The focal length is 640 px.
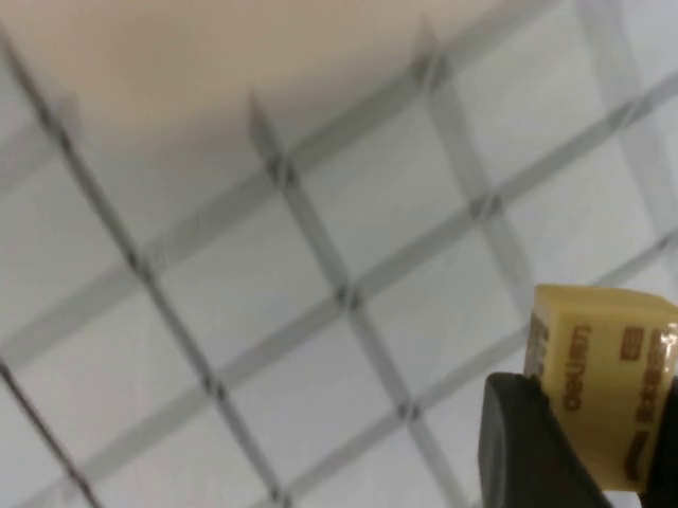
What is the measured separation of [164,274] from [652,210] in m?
0.16

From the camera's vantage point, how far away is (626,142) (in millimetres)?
207

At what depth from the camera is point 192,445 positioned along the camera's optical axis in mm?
214

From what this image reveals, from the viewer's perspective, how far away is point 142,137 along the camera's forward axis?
0.633 feet

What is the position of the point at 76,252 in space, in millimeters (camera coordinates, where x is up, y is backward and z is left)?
(3, -199, 80)

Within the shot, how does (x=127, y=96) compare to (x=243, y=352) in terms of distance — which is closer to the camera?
(x=127, y=96)

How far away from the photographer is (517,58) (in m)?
0.20

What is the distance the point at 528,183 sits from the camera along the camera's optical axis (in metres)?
0.21

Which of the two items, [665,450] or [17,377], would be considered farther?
[17,377]

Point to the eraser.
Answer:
(604, 361)

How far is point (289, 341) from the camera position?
211 mm

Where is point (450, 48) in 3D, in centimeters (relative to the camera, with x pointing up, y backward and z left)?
(6.5, -19.5, -3.5)

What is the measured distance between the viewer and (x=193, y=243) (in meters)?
0.20

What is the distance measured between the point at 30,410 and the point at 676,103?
229 mm

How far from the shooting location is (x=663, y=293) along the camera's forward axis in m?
0.22

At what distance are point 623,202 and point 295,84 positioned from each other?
113 mm

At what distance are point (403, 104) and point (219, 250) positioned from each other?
2.88 inches

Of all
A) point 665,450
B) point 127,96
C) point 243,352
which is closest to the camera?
point 665,450
